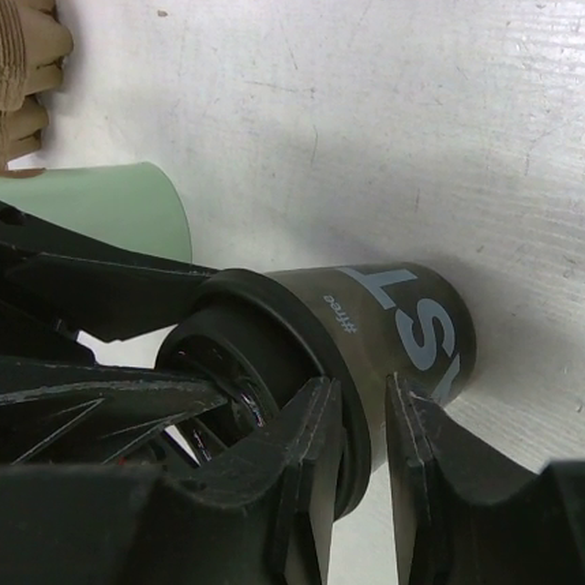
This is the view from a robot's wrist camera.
Scanning the photo from top to bottom, which of the pale green paper cup or the brown cup carrier would you reach last?
=> the pale green paper cup
If the pale green paper cup were nudged slightly to the right in the image, would the gap between it and the brown cup carrier in the photo shrink?
=> no
In a top-to-bottom list of what's in the photo, would the pale green paper cup be placed after the brown cup carrier?
=> yes
A vertical partition drawn in the image halfway between the brown cup carrier and the pale green paper cup splits the picture in two. Which part holds the pale green paper cup: left or right?
=> right
